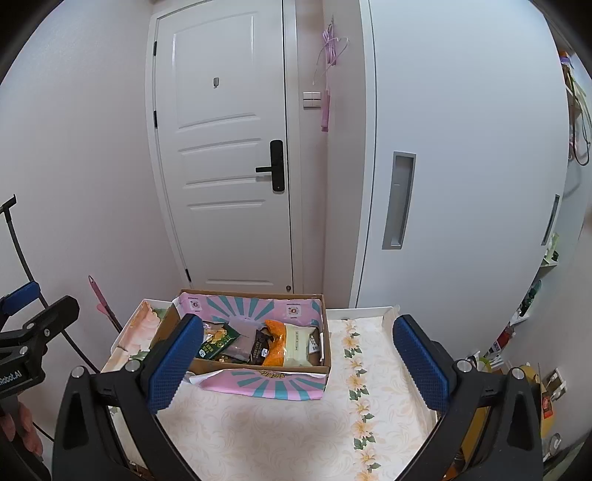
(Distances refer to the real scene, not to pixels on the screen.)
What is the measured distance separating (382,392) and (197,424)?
13.42 inches

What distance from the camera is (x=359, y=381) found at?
0.369 m

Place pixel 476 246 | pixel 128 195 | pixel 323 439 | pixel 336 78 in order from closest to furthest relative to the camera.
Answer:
pixel 323 439
pixel 476 246
pixel 336 78
pixel 128 195

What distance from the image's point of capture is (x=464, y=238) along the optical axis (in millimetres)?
429

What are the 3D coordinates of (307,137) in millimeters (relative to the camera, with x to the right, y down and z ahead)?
(56, -573, 1025)

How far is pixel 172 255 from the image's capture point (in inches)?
54.07

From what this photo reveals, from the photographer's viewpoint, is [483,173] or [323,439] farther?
[483,173]

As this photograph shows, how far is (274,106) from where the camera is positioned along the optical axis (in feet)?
3.103

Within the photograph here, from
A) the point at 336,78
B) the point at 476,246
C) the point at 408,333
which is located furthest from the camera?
the point at 336,78

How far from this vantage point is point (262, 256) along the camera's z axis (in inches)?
54.81

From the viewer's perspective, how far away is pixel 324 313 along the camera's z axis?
1.305 feet

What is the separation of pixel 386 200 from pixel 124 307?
1.217m

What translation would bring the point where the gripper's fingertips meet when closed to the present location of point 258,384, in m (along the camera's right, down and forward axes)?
(-0.065, 0.184, 0.202)

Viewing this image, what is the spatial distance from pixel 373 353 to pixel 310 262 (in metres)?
1.004

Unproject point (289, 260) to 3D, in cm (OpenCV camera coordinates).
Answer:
(-4.2, 4.5, 140.2)

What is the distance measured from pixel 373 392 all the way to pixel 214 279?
53.77 inches

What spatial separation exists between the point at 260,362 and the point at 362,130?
459 mm

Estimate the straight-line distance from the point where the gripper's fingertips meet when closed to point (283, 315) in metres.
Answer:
0.345

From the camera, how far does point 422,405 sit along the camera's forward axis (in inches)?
11.11

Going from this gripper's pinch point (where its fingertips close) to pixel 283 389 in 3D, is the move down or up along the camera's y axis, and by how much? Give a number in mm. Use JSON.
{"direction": "down", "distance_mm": 194}

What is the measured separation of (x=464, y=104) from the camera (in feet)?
0.899

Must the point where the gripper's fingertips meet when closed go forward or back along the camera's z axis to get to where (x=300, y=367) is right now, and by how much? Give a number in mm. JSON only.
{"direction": "forward", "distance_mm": 174}

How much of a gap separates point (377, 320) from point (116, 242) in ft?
3.753

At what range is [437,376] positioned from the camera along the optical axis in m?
0.063

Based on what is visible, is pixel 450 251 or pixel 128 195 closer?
pixel 450 251

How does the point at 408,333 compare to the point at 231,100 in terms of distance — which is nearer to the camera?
the point at 408,333

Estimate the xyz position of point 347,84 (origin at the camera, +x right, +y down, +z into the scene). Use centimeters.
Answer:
(11.5, -37.9, 39.9)
